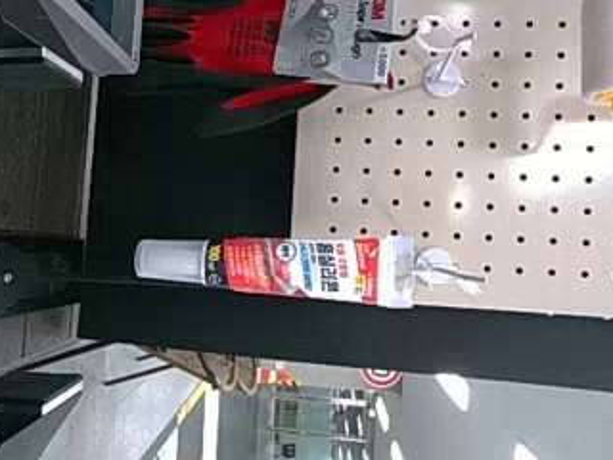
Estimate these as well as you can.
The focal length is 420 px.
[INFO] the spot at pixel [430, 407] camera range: 2.17m.
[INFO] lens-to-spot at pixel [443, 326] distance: 0.47m.
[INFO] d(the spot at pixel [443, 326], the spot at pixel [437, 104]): 0.24m.
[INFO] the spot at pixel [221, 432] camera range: 2.58m.
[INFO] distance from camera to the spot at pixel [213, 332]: 0.50m.
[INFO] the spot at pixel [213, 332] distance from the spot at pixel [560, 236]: 0.38m.
